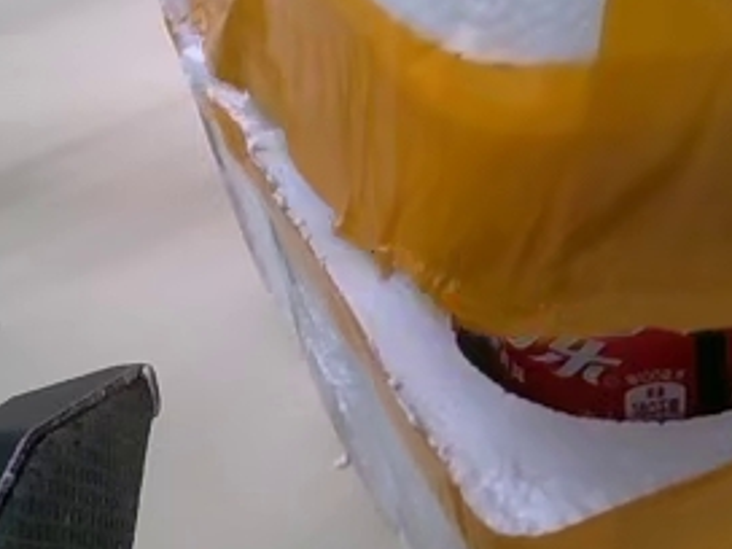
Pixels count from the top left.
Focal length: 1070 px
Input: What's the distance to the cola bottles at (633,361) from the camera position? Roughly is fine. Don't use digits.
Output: Seven inches
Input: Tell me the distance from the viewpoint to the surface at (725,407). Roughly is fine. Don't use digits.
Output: Seven inches
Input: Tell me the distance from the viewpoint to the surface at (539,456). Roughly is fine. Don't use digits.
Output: Six inches
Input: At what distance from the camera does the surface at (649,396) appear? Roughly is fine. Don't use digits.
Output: Seven inches
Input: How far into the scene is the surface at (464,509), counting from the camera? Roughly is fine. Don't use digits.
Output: Six inches
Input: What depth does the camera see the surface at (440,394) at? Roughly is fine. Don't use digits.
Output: Seven inches
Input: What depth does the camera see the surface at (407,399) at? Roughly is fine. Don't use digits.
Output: Seven inches
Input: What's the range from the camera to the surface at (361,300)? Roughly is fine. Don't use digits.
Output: Eight inches
